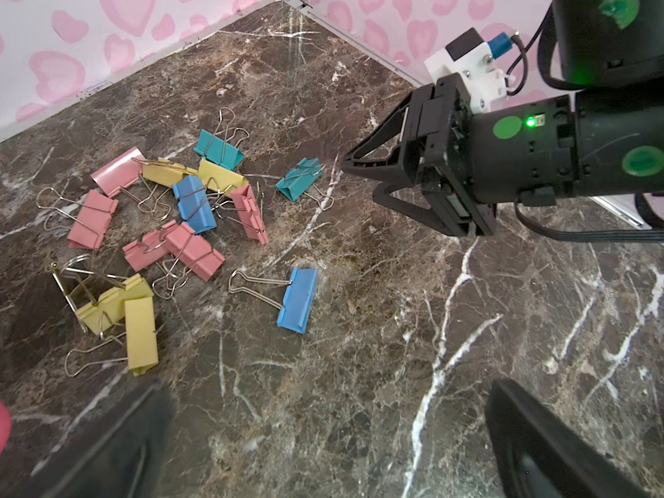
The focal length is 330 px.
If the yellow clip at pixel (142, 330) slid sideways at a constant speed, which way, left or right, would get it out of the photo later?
right
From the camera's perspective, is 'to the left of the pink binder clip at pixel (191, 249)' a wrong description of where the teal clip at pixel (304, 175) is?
yes
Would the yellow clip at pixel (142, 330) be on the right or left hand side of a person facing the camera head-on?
right
